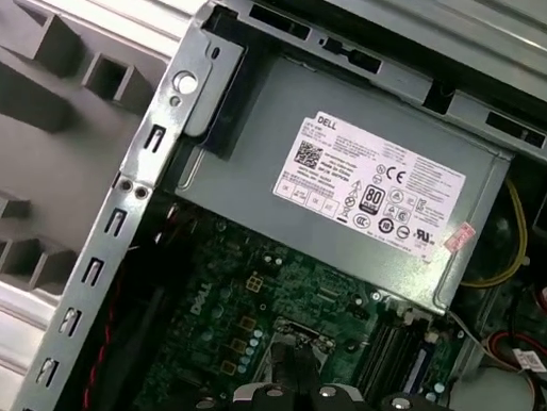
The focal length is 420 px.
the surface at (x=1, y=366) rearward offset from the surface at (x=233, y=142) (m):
0.150
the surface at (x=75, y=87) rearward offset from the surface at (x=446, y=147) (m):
0.146
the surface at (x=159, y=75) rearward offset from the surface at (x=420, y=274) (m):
0.150
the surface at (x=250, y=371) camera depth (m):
0.322
